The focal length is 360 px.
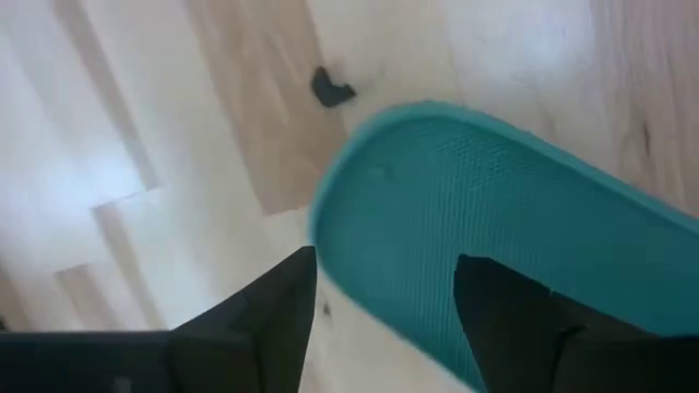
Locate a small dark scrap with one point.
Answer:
(331, 90)

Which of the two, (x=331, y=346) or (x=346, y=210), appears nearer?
(x=346, y=210)

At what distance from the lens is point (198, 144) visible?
0.15 metres

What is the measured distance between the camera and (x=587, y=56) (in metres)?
0.11

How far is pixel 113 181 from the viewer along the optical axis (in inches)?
6.45

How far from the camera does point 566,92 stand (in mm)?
118

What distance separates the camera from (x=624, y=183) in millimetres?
121

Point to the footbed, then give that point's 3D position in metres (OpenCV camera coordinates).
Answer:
[493,197], at (0.052, 0.000, 0.129)

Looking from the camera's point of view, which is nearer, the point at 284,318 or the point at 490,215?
the point at 284,318

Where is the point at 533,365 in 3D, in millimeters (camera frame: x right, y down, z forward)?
(35, 31, 66)

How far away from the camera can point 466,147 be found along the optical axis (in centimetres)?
12.7

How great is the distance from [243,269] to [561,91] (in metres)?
0.14

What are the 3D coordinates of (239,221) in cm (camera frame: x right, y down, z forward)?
(-4.8, 1.0, 15.6)

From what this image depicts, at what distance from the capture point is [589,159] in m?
0.12

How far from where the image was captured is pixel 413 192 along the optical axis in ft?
0.44

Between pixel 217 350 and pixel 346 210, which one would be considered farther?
pixel 346 210

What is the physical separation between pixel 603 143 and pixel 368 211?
0.280 feet

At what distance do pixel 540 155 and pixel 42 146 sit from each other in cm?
21.7

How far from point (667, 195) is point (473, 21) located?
0.293 ft
